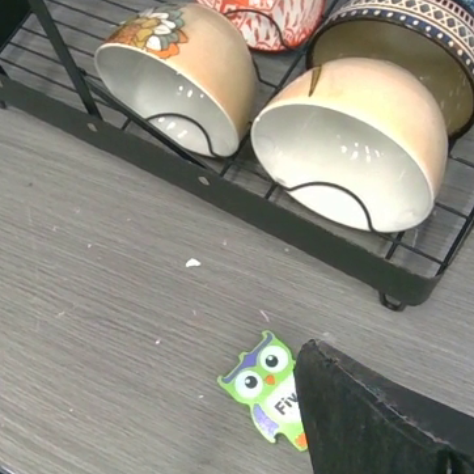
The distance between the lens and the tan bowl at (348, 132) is 0.350 metres.
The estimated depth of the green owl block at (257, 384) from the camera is 0.361 metres.
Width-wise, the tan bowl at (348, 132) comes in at 0.106 metres.
